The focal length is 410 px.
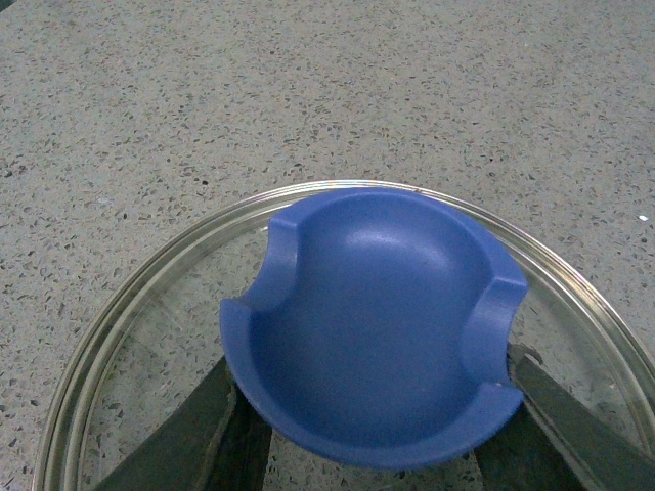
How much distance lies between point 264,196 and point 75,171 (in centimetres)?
8.6

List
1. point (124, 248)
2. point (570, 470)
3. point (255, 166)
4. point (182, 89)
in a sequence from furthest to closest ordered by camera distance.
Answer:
point (182, 89) > point (255, 166) > point (124, 248) > point (570, 470)

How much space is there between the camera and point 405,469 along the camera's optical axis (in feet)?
0.214

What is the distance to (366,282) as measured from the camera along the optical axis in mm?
89

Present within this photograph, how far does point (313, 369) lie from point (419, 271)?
0.031 m

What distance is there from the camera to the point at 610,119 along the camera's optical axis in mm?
209

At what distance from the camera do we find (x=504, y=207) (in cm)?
17.1

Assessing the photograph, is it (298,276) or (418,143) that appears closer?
(298,276)

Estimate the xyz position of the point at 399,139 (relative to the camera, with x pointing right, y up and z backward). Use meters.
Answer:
(0.034, 0.053, -0.192)

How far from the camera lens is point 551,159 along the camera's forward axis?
0.190 meters

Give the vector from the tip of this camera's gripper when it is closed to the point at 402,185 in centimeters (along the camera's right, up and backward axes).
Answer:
(2.1, 4.6, -6.8)

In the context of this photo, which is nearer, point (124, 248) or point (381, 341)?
point (381, 341)

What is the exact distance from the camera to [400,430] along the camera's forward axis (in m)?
0.073

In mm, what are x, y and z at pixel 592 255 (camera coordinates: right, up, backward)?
(104, -1, -159)

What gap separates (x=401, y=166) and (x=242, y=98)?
0.289 ft

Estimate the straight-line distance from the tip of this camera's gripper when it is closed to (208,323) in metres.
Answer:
0.061

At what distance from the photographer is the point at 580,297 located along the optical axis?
136mm

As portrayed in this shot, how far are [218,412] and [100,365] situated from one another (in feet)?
0.254

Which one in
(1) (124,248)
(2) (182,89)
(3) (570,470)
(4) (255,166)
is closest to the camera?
(3) (570,470)

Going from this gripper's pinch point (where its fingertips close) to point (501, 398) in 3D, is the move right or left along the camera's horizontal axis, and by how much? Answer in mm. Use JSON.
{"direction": "right", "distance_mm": 20}

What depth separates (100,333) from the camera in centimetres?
12.8

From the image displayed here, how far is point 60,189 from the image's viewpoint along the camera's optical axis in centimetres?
16.8

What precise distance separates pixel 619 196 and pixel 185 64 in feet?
0.730

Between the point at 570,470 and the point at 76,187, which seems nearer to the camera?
the point at 570,470

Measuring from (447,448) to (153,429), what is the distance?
90 mm

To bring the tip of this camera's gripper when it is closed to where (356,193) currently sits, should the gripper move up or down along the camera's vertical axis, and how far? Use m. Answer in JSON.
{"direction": "up", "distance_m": 0.031}

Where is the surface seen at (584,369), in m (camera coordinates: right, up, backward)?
(0.082, -0.037, -0.129)
